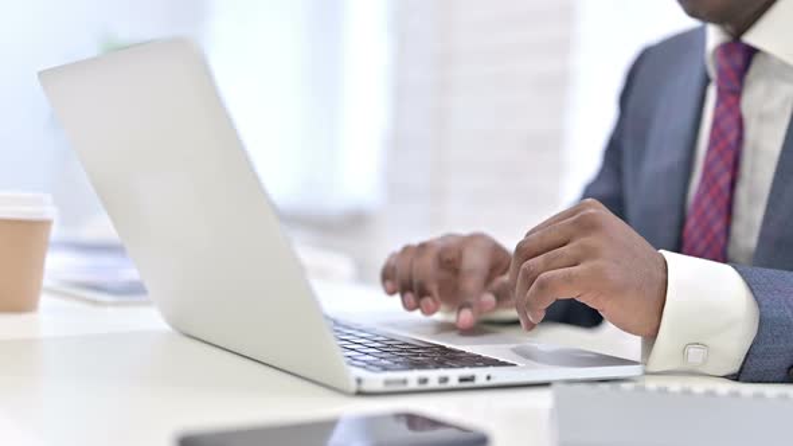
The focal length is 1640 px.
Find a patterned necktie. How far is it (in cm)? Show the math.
Position in the image: (719, 159)
Opposite edges: (706, 258), (735, 40)
Span in pixels = sqrt((735 - 706)**2 + (258 - 40)**2) = 220 px
True span ~ 22.7 cm
Depth = focal length * true span / span in pixels = 1640 * 22.7 / 220 = 169.2 cm
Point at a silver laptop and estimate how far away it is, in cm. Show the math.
Position in the image: (241, 237)
Opposite edges: (39, 75), (616, 378)
Span in pixels = sqrt((616 - 39)**2 + (378 - 75)**2) = 652 px
True span ~ 46.4 cm
Depth = focal length * true span / span in pixels = 1640 * 46.4 / 652 = 116.7 cm
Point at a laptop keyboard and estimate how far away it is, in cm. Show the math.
Position in the image: (402, 352)
Opposite edges: (339, 343), (514, 366)
Span in pixels = sqrt((514 - 339)**2 + (366 - 343)**2) = 177 px
True span ~ 13.1 cm
Depth = focal length * true span / span in pixels = 1640 * 13.1 / 177 = 121.4 cm
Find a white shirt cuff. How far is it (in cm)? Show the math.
Position in the image: (702, 320)
Opposite edges: (690, 371), (717, 263)
Span in pixels = sqrt((717 - 690)**2 + (371 - 263)**2) = 111 px
True span ~ 8.5 cm
Depth = focal length * true span / span in pixels = 1640 * 8.5 / 111 = 125.6 cm
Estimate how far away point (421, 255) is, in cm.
157.3
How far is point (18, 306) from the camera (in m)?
1.523
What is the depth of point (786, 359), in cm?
124.6
